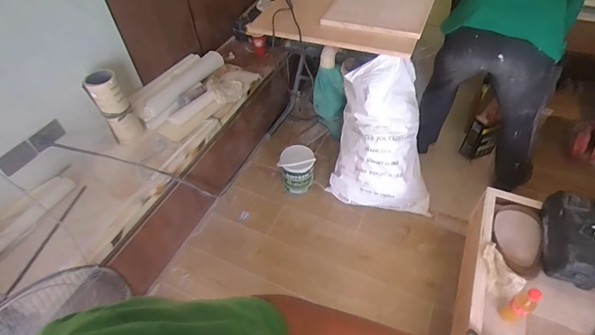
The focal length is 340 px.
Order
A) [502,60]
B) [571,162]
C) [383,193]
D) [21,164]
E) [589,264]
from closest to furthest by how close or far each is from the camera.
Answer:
[589,264]
[502,60]
[21,164]
[383,193]
[571,162]

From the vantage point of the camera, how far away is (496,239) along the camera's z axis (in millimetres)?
1155

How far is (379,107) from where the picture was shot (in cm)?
140.4

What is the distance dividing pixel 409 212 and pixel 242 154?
0.943 metres

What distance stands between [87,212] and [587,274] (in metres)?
1.609

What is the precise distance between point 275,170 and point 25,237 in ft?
3.652

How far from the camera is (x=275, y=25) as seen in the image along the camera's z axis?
1.216 meters

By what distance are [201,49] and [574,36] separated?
5.891ft

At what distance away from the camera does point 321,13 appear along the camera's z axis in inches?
51.86

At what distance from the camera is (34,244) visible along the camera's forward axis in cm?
116.8

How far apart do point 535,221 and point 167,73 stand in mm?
1710

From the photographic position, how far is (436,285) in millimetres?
1441

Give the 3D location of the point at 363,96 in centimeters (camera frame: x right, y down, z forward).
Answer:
(27.4, -29.5, 140.4)

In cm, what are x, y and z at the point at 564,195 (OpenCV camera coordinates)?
(87.2, 9.1, 110.8)

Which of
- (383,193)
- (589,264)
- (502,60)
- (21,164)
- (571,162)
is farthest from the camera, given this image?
(571,162)

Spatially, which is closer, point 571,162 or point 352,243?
point 352,243

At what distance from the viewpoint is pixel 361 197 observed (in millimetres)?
1634

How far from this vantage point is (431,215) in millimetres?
1649

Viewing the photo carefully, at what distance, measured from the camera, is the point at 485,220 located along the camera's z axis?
120.3 centimetres

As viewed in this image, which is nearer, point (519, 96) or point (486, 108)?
point (519, 96)

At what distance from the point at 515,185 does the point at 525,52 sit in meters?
0.753

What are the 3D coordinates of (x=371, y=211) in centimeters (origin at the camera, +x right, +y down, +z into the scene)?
(36.7, 21.7, 169.0)

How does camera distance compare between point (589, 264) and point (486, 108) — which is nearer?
point (589, 264)
